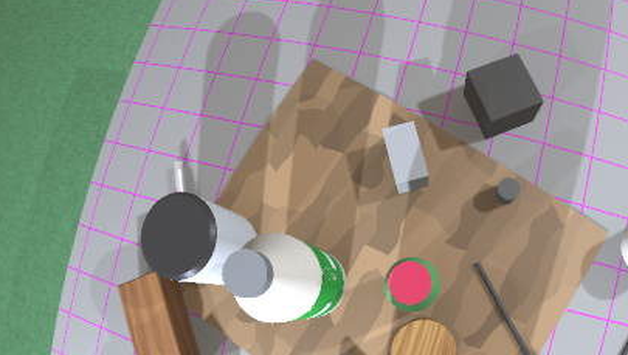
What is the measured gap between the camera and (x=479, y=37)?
0.50m

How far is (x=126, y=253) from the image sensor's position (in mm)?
535

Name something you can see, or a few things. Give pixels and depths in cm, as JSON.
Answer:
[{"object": "bottle", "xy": [284, 279], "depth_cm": 32.3}, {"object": "can", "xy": [191, 237], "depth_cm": 39.8}, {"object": "block", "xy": [407, 157], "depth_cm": 44.3}, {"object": "cylinder", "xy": [424, 351], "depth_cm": 38.4}]

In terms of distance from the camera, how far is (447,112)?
0.49 m

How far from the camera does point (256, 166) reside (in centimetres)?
52.0

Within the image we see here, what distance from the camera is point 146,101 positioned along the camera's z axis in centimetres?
57.6

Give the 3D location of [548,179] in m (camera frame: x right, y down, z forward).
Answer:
(0.227, -0.002, 0.450)

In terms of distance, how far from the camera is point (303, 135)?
0.52m

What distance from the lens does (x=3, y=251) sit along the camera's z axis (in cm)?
144.1

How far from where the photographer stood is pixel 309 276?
1.121 ft
